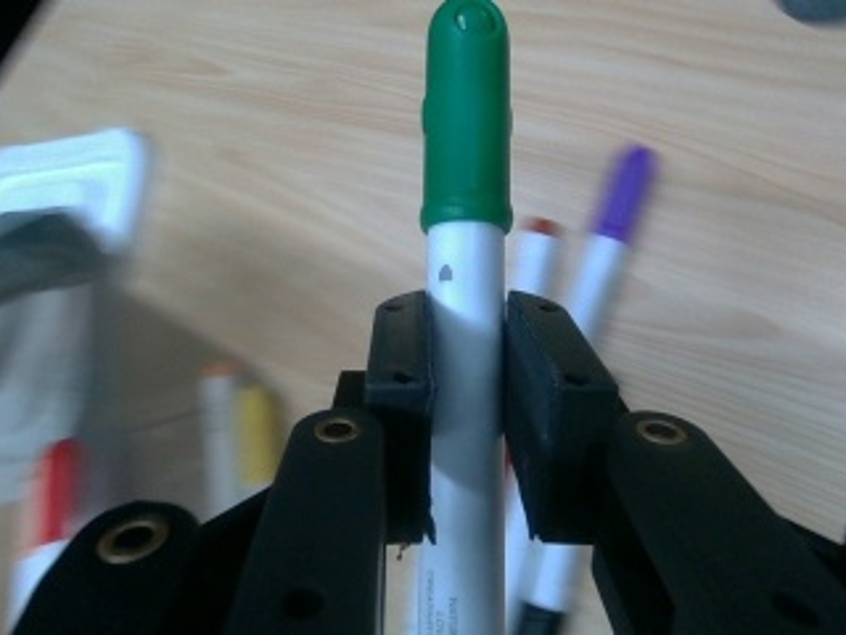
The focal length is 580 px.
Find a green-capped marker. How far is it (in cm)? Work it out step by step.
Position in the image: (463, 160)
Opposite edges: (421, 117), (511, 117)
Size in the image = 511 − 421 = 90 px
Actual size ≈ 1.7 cm
Depth = focal length × actual size ÷ size in the image = 580 × 1.7 ÷ 90 = 11.0 cm
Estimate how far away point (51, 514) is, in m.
0.262
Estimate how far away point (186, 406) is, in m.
0.303
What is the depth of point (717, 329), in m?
0.228
